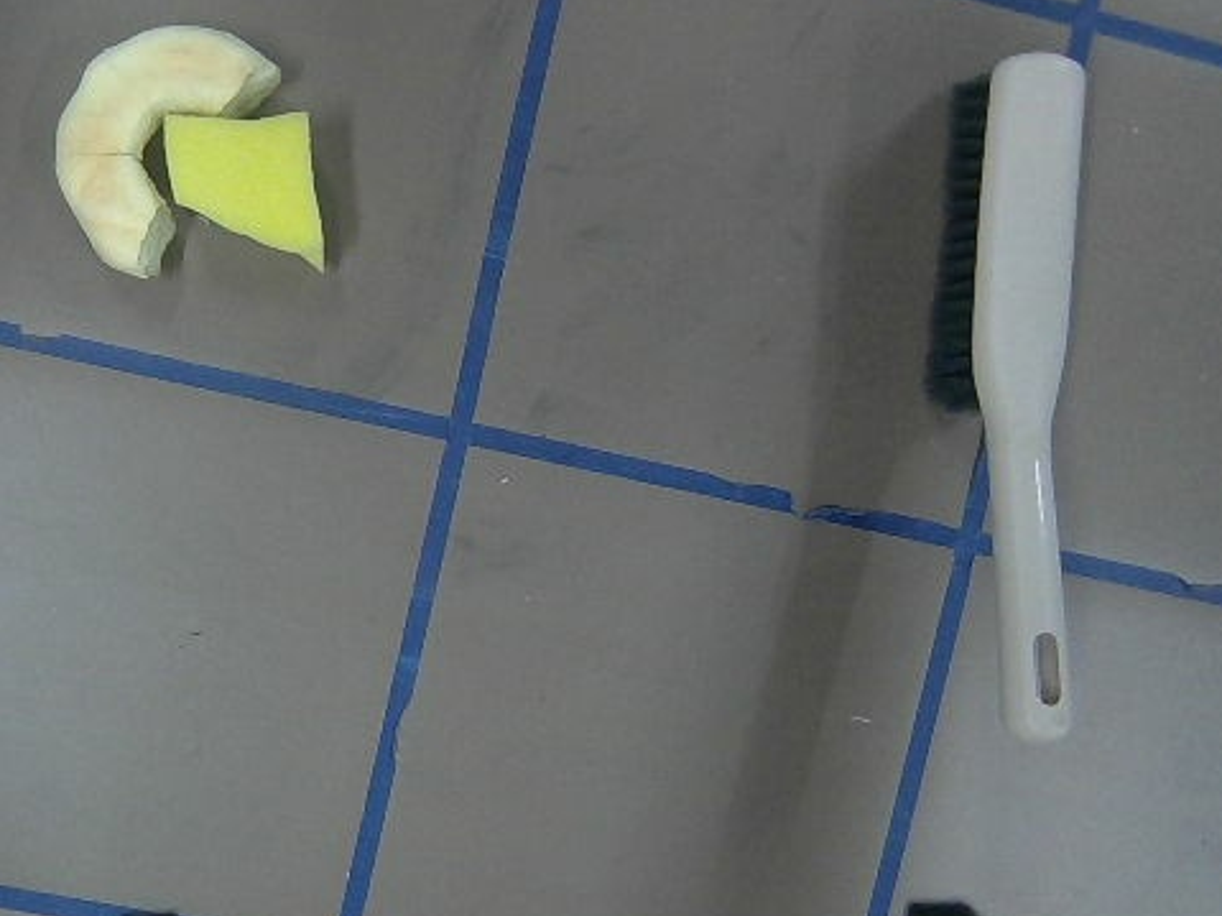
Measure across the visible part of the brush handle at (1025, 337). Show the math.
Actual size ≈ 27.1 cm
Opposite edges: (1017, 733), (1031, 54)
Size in the image = √((1031 - 1017)² + (733 - 54)²) = 679 px
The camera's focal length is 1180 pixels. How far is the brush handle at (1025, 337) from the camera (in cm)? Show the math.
Distance from the camera = focal length × actual size / size in the image = 1180 × 27.1 / 679 = 47.1 cm
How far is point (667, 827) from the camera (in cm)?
53.2
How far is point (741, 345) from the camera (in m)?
0.52
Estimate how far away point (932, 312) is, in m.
0.52
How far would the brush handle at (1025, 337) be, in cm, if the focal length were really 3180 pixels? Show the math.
Distance from the camera = focal length × actual size / size in the image = 3180 × 27.1 / 679 = 126.9 cm
